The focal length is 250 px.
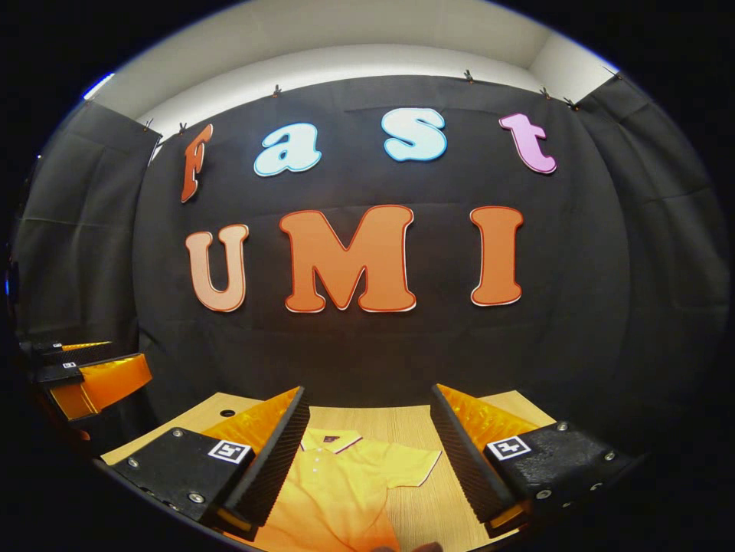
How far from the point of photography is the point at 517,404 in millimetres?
533

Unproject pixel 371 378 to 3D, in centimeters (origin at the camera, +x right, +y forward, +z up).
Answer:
(1.3, 64.9, -33.3)

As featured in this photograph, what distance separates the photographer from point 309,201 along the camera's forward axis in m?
0.64

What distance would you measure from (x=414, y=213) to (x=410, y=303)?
0.26 metres

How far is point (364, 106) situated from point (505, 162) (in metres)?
0.50

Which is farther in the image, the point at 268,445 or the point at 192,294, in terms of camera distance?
the point at 192,294

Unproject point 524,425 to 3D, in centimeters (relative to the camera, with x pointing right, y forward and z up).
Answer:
(7.1, 7.3, -7.6)

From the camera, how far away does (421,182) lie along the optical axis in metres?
0.61

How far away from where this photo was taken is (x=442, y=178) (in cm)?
60.9

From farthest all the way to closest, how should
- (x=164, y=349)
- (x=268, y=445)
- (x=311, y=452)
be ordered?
(x=164, y=349)
(x=311, y=452)
(x=268, y=445)

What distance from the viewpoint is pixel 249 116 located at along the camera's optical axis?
2.157 ft

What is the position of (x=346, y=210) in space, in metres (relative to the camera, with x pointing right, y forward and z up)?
(-0.055, 0.626, 0.197)

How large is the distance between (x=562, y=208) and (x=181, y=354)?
1375 millimetres

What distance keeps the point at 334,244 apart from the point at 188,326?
567 millimetres

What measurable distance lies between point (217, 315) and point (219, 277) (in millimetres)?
136

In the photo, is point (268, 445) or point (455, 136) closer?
point (268, 445)

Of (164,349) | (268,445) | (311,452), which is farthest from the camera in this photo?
(164,349)

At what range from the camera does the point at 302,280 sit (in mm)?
629

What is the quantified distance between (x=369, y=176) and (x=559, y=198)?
62.8cm

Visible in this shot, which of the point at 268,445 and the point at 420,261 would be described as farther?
the point at 420,261

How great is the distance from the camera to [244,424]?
0.285 feet

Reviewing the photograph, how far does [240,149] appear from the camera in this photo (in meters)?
0.65

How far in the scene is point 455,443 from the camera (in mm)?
81
